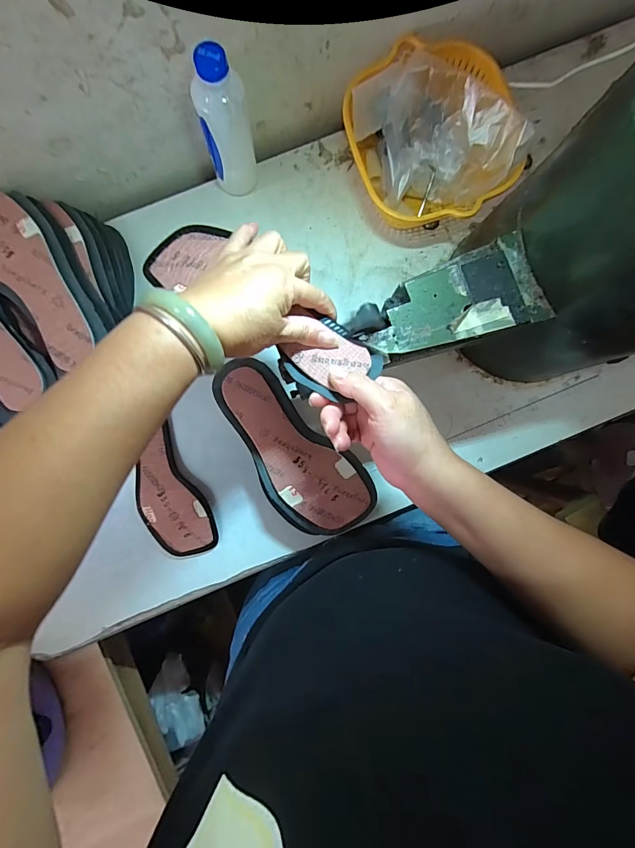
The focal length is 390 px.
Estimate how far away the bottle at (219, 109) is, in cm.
45.5
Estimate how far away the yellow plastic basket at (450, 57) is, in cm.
50.3
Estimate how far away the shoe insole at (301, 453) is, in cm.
47.0
